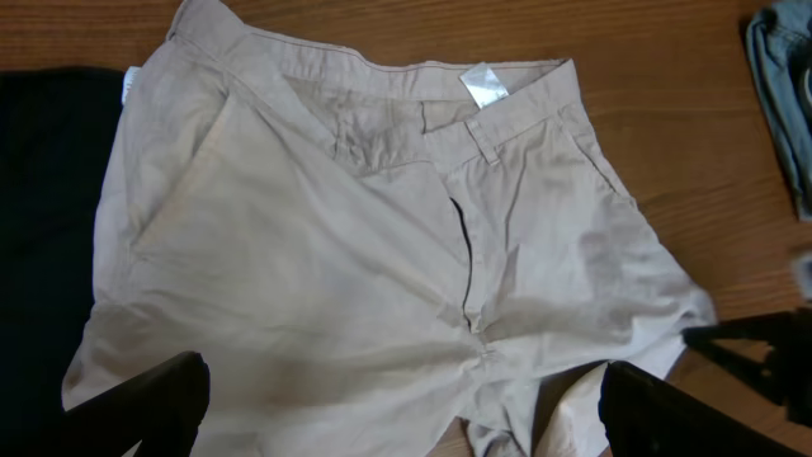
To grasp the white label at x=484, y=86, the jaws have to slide right.
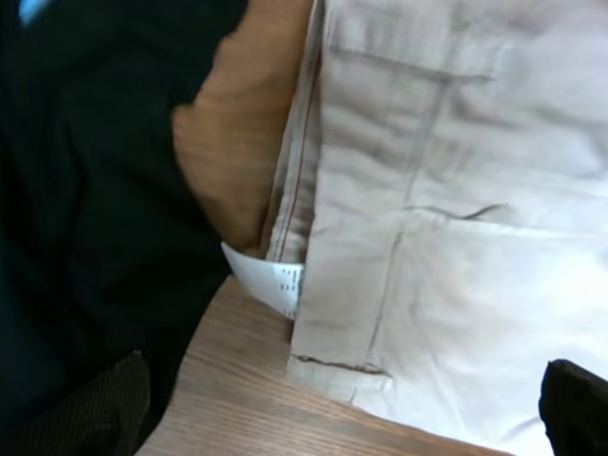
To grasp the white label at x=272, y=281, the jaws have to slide left.
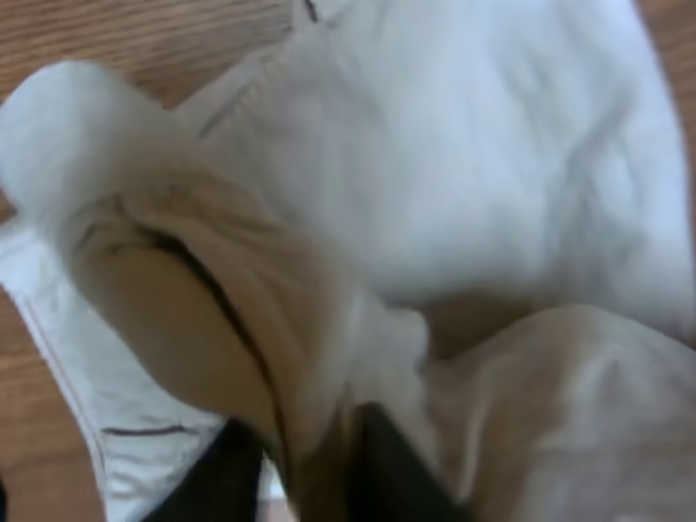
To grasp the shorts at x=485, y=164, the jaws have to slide right.
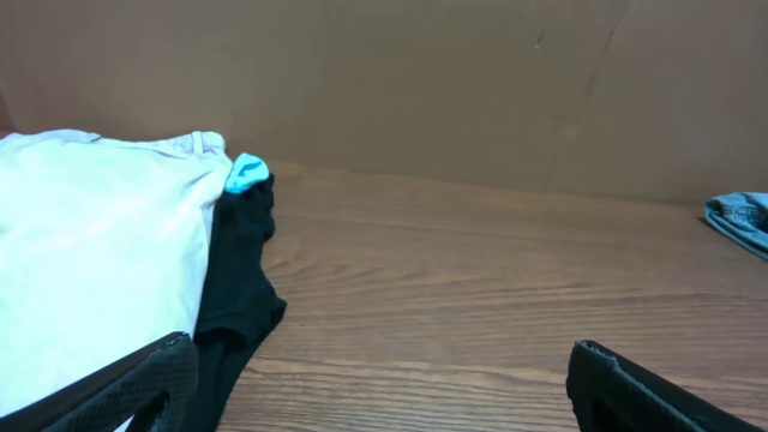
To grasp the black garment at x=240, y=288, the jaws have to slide left.
